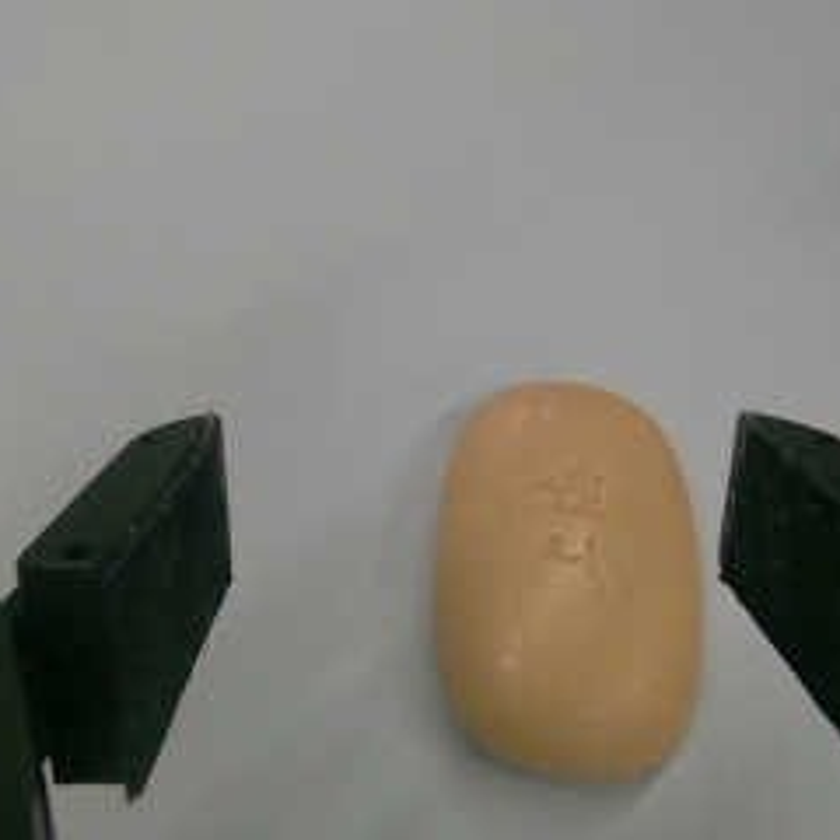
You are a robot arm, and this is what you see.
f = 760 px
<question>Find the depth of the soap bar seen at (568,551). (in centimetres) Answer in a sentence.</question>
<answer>The soap bar seen at (568,551) has a depth from the camera of 16.1 cm.</answer>
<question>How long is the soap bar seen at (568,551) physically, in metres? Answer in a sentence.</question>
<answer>At its longest, the soap bar seen at (568,551) measures roughly 0.088 m.</answer>
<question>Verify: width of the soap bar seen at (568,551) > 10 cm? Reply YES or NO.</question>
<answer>NO</answer>
